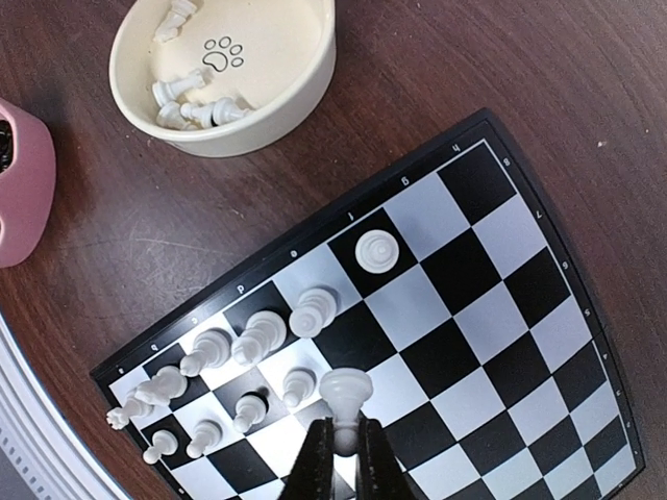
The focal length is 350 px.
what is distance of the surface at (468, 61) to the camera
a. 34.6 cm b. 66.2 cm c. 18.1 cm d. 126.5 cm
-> c
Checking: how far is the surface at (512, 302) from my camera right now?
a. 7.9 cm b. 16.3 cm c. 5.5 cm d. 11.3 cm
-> b
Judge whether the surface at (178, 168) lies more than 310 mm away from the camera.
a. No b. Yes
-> a
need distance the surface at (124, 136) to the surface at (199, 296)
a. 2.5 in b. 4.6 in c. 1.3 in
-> b
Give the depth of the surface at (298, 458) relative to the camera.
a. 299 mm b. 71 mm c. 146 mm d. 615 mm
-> b
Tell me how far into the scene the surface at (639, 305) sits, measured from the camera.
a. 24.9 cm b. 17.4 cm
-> b
